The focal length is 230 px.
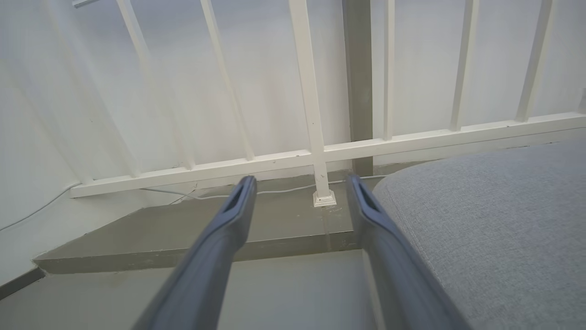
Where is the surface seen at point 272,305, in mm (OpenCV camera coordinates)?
(-51, 344, 537)

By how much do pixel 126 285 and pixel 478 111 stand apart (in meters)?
1.34

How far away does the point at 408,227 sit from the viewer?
0.27m

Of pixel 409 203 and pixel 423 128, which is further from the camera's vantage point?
pixel 423 128

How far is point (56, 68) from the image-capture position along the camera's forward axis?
2.090 ft

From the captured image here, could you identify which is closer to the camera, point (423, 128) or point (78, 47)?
point (78, 47)

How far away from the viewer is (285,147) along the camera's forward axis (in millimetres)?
925

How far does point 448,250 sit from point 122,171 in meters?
1.02

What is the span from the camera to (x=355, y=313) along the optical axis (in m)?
0.49

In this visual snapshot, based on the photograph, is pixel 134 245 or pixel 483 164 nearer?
pixel 483 164

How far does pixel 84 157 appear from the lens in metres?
0.73

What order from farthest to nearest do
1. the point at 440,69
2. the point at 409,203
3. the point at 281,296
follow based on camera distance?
the point at 440,69, the point at 281,296, the point at 409,203

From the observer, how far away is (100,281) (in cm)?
68.4

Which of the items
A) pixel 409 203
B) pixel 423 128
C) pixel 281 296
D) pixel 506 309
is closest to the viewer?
pixel 506 309

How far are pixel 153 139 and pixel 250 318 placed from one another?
75.6 cm

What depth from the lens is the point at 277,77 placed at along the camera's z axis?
0.80 meters

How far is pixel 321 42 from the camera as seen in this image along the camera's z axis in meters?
0.75

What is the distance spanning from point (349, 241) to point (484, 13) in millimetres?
822

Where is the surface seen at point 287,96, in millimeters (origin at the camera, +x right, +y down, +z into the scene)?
(-23, -253, 831)

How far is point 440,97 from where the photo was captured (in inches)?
31.51

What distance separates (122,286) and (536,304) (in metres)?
0.91

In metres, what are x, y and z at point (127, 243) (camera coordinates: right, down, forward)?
(-0.551, 0.263, 0.720)

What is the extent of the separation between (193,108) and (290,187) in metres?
0.48
